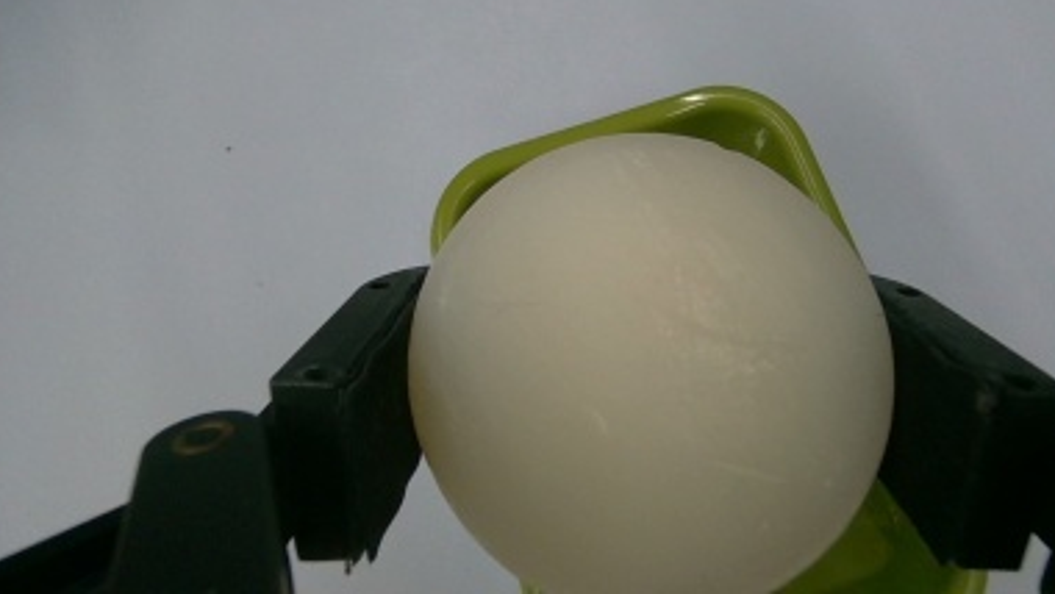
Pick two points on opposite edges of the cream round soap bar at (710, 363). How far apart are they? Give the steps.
Physical size ≈ 6.1 cm
Opposite edges: (412, 363), (889, 363)
Size in pixels = 889 - 412 = 477 px
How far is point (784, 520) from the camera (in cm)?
7.0
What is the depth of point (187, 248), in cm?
18.2
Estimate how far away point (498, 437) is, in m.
0.072
